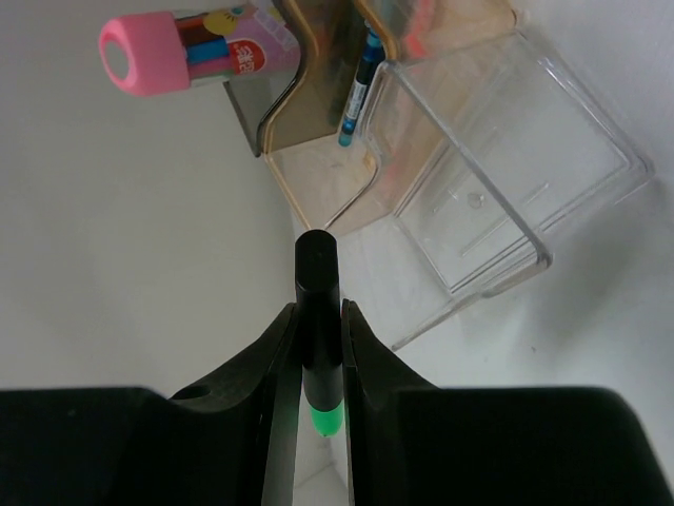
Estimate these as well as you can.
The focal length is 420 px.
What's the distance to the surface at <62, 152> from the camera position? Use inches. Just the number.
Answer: 14.4
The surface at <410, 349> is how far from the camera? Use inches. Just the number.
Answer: 14.2
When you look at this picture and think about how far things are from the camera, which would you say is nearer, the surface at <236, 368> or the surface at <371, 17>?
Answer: surface at <236, 368>
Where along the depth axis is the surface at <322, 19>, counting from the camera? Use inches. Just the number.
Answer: 8.2
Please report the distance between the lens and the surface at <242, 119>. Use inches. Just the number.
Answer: 11.6
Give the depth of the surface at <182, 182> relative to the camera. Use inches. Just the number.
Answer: 17.4
